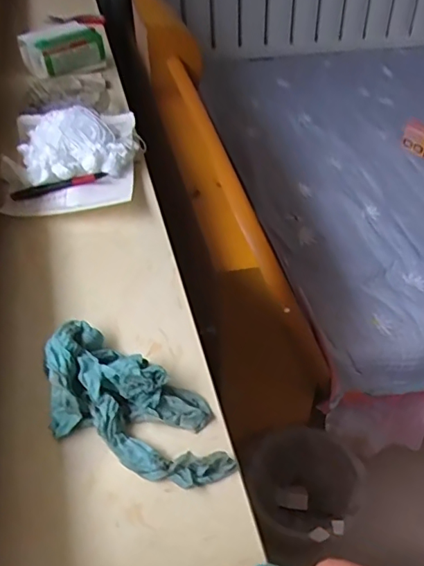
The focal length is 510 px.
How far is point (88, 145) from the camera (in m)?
0.767
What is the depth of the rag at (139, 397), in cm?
49.4
